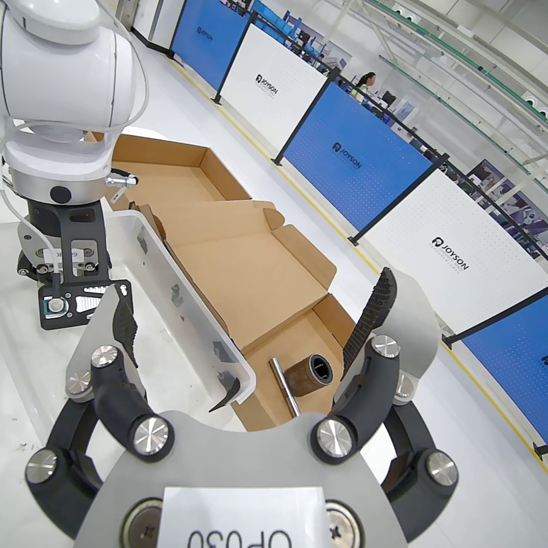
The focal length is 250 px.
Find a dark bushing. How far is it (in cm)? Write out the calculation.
Position in the image: (312, 373)
Edge pixels: (287, 383), (330, 365)
Size in the image = √((330 − 287)² + (383 − 365)²) = 47 px
Actual size ≈ 7.6 cm
Depth = focal length × actual size / size in the image = 250 × 7.6 / 47 = 40.4 cm
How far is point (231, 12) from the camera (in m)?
3.086
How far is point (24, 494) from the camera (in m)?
0.214
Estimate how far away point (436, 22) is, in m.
3.491
